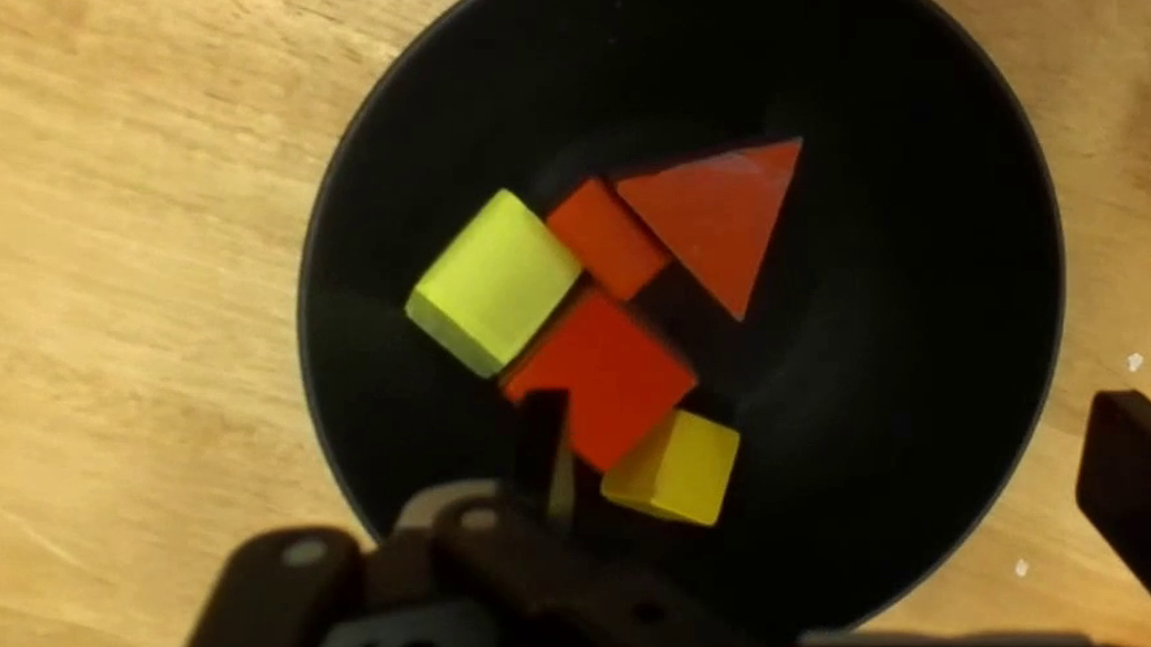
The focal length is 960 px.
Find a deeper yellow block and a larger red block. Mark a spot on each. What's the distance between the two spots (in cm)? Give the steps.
Deeper yellow block: at (677, 470), depth ≈ 25.1 cm
Larger red block: at (607, 380), depth ≈ 24.0 cm
Gap across the image ≈ 3.0 cm
Depth gap = 25.1 − 24.0 = 1.1 cm
Straight-line distance = √(gap across the image² + depth gap²) = √(3.0² + 1.1²) = 3.2 cm
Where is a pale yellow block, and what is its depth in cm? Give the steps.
Pixel: (496, 281)
Edges: (442, 346), (548, 227)
Apparent size = √((548 − 442)² + (346 − 227)²) = 159 px
Actual size ≈ 4.0 cm
Depth = focal length × actual size / apparent size = 960 × 4.0 / 159 = 24.2 cm
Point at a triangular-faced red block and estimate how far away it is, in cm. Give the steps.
Pixel: (719, 219)
Edges: (620, 179), (772, 232)
Apparent size = √((772 − 620)² + (232 − 179)²) = 161 px
Actual size ≈ 3.9 cm
Depth = focal length × actual size / apparent size = 960 × 3.9 / 161 = 23.3 cm
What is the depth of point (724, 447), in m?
0.263
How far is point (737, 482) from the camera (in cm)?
27.9
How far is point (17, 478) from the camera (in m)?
0.261
